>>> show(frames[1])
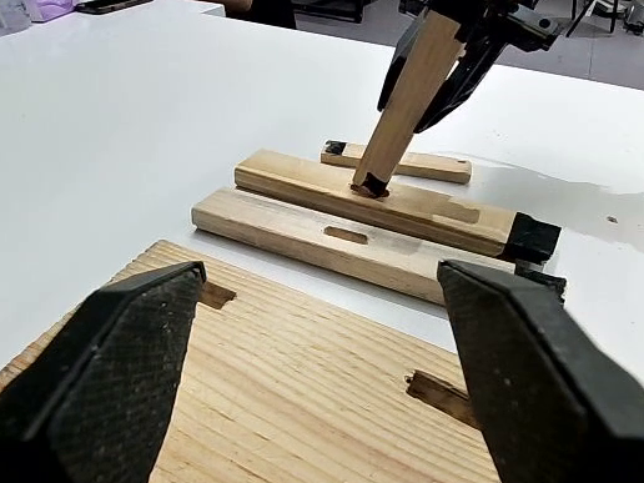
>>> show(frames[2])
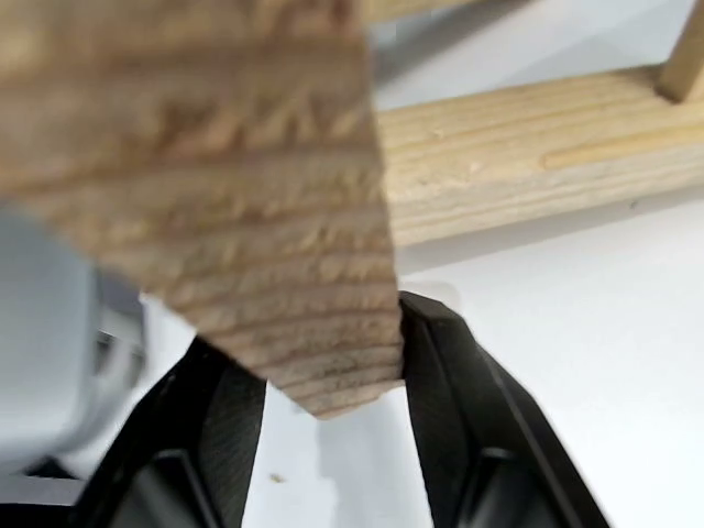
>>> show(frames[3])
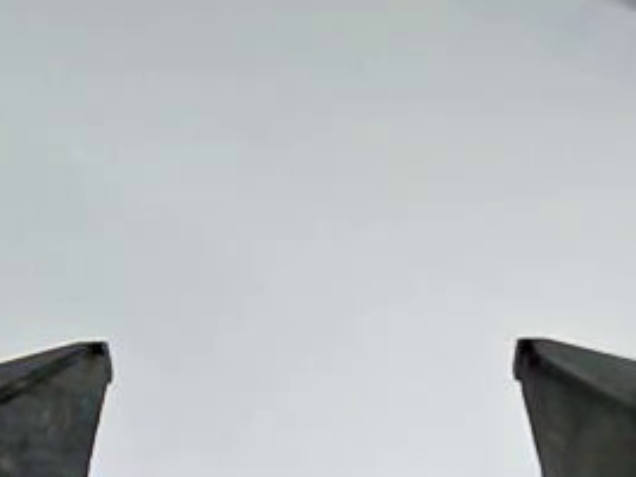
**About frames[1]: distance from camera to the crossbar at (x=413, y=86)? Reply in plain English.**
Measured from the camera, the crossbar at (x=413, y=86) is 23.1 centimeters away.

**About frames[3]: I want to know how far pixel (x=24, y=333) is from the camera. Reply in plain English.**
From the look of it, pixel (x=24, y=333) is 18.5 centimeters from the camera.

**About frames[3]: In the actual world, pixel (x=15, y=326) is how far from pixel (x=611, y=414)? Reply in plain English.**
The real-world distance between pixel (x=15, y=326) and pixel (x=611, y=414) is approximately 15.7 centimeters.

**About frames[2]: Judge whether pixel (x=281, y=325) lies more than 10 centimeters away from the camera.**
no

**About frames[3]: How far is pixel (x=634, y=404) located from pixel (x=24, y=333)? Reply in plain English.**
The straight-line distance between pixel (x=634, y=404) and pixel (x=24, y=333) is 15.8 centimeters.

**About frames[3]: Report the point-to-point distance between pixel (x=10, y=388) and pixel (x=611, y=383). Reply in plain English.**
The vector from pixel (x=10, y=388) to pixel (x=611, y=383) has a length of 6.4 centimeters.

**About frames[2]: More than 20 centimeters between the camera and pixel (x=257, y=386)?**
no

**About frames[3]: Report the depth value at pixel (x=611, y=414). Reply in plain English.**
From the look of it, pixel (x=611, y=414) is 7.1 centimeters from the camera.

